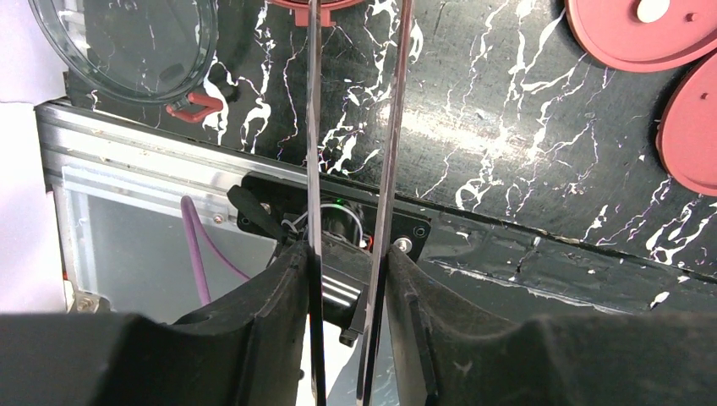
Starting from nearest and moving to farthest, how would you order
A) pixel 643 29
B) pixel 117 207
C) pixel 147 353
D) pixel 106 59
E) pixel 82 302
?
pixel 147 353, pixel 643 29, pixel 106 59, pixel 117 207, pixel 82 302

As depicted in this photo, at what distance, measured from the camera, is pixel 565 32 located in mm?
289

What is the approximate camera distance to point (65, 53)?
29.0cm

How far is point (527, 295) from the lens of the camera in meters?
0.412

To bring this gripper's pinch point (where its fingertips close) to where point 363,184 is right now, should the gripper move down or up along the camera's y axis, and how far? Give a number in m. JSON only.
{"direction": "up", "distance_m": 0.039}

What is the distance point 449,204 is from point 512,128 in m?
0.092

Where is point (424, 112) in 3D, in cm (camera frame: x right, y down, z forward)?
(6.6, -8.4, 32.8)

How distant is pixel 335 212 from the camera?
35.4cm

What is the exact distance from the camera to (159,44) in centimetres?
31.0

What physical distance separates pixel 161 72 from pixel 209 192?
0.124 metres

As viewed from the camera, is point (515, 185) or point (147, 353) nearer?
point (147, 353)

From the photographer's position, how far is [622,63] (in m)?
0.284

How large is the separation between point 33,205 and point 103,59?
17.8cm

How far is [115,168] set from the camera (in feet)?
1.250

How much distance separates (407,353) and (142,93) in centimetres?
33.0

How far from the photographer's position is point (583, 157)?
336 millimetres

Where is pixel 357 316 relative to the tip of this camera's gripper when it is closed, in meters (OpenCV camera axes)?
(0.006, 0.059, 0.104)

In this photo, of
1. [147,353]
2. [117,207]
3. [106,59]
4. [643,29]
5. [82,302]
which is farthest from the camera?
[82,302]

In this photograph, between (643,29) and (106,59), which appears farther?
(106,59)

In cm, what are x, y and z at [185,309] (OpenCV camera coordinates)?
(-21.4, 13.3, 46.7)

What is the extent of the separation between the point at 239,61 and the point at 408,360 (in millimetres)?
305

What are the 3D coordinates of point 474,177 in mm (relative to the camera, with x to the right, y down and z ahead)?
(119, -28, 353)

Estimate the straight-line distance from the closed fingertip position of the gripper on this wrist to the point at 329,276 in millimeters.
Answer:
114

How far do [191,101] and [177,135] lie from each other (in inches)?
3.06

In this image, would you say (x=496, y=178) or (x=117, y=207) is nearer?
(x=496, y=178)

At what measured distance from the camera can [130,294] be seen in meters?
0.463

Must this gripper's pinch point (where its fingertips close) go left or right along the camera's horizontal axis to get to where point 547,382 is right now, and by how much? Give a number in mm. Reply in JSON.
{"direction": "right", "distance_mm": 21}
